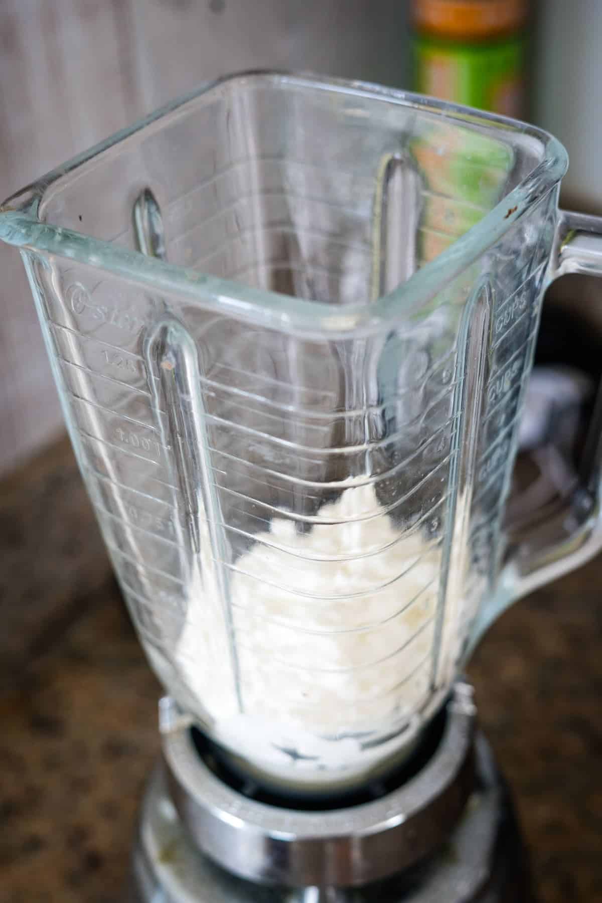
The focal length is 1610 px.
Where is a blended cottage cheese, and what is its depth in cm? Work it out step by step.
Position in the image: (315, 642)
Edge pixels: (245, 758), (391, 520)
Span in pixels = √((391 − 245)² + (758 − 520)²) = 279 px
Real span ≈ 9.3 cm
Depth = focal length × real span / span in pixels = 1610 × 9.3 / 279 = 53.7 cm
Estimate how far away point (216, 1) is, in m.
0.775
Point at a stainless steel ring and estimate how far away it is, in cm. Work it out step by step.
Position in the image: (334, 830)
Edge pixels: (188, 830), (467, 797)
Span in pixels = √((467 − 188)² + (830 − 797)²) = 281 px
Real span ≈ 10.0 cm
Depth = focal length × real span / span in pixels = 1610 × 10.0 / 281 = 57.3 cm
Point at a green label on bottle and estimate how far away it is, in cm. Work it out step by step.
Position in the image: (473, 73)
Edge pixels: (414, 61), (523, 84)
Span in pixels = √((523 − 414)² + (84 − 61)²) = 111 px
Real span ≈ 5.8 cm
Depth = focal length × real span / span in pixels = 1610 × 5.8 / 111 = 84.1 cm
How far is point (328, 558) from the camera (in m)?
0.505
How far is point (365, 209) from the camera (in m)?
0.590
